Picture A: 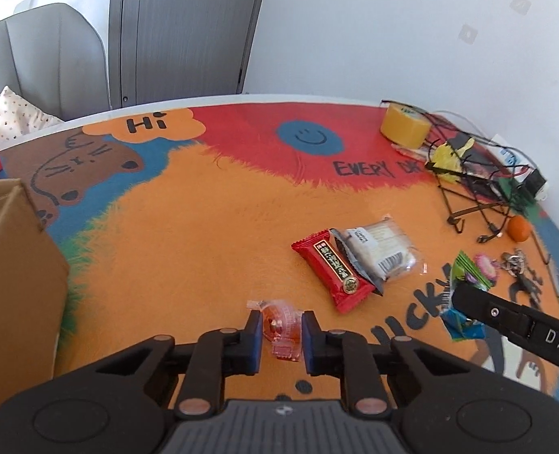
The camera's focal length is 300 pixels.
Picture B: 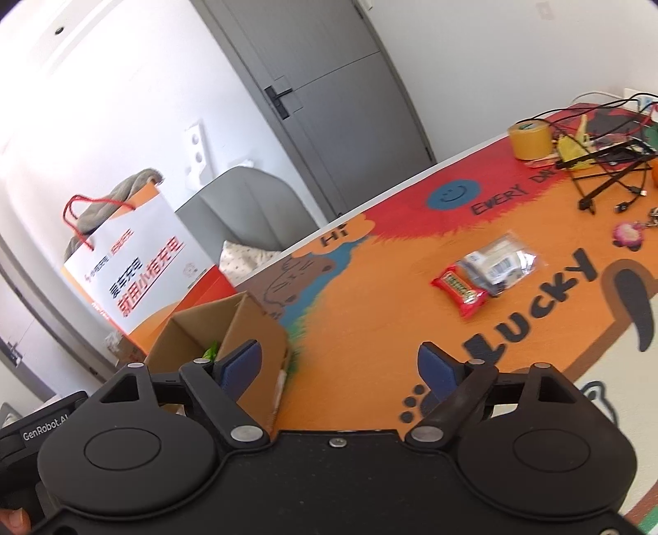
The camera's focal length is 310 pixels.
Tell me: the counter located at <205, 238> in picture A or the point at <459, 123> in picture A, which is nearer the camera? counter located at <205, 238> in picture A
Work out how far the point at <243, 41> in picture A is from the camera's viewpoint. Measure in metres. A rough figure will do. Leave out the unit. 1.63
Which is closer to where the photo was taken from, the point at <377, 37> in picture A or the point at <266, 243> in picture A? point at <266, 243> in picture A
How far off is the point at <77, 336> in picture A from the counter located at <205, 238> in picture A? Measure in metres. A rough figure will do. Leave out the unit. 0.13
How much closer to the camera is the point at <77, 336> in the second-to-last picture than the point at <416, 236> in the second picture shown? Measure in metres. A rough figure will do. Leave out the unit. 0.26
